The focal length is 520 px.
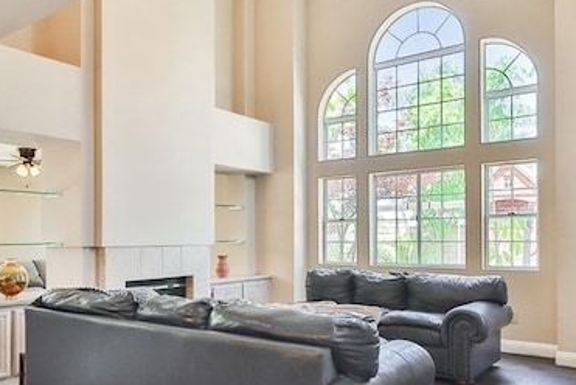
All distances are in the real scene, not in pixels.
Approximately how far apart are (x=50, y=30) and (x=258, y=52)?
3612 millimetres

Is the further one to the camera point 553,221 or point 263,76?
point 263,76

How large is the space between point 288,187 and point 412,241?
1.94 m

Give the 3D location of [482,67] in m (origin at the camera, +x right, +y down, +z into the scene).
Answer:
(2.33, -1.49, 6.56)

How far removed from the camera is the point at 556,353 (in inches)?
215

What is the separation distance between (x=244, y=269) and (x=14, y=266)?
12.2 feet

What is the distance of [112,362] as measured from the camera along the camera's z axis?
301cm

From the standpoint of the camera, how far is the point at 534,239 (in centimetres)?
606

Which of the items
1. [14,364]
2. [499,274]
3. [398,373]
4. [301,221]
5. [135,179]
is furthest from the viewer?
[301,221]

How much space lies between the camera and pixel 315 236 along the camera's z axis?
765 cm

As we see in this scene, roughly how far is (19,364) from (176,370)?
2.12m

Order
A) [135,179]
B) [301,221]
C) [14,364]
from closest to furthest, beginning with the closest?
1. [14,364]
2. [135,179]
3. [301,221]

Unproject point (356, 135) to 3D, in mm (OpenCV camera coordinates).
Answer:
(948, -782, 7445)

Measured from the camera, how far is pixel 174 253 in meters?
5.70

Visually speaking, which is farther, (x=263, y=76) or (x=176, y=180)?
(x=263, y=76)

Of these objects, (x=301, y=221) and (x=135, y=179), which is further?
(x=301, y=221)

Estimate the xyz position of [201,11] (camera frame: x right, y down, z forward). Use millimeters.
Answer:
(-1057, -2154, 6327)

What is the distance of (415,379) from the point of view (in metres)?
2.82

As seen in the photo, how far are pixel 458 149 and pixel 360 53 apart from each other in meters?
2.02

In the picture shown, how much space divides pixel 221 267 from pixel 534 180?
13.4 ft

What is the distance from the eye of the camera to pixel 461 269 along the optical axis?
6441mm

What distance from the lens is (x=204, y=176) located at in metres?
6.19

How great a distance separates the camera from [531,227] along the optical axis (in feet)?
20.0
